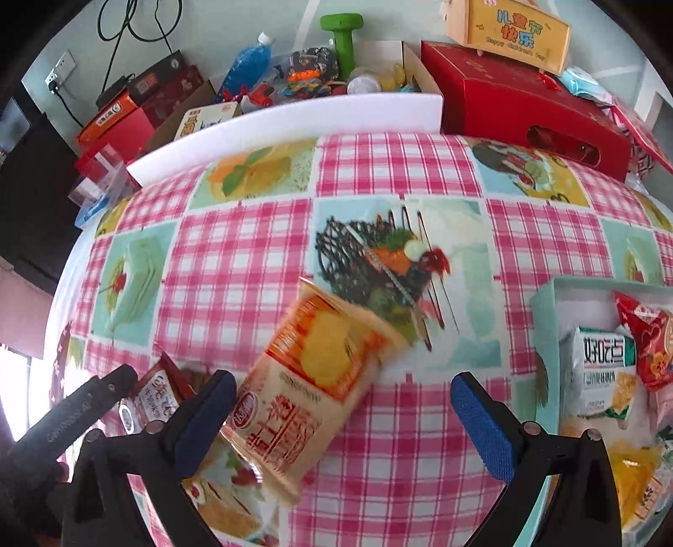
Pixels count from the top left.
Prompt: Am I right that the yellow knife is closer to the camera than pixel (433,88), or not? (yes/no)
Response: I can't see the yellow knife here.

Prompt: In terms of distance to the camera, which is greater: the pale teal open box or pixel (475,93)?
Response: Pixel (475,93), I'd say.

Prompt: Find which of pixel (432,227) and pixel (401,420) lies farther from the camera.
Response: The more distant is pixel (432,227).

